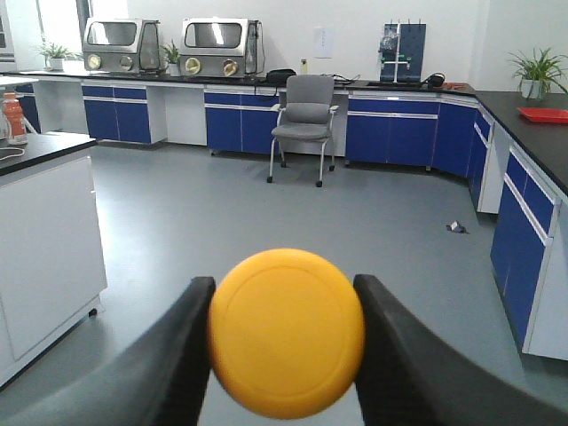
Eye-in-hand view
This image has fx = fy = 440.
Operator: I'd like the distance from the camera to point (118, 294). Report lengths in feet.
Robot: 6.9
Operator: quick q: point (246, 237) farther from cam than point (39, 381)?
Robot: Yes
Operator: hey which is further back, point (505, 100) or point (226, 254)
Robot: point (505, 100)
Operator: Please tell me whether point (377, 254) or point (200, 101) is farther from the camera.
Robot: point (200, 101)
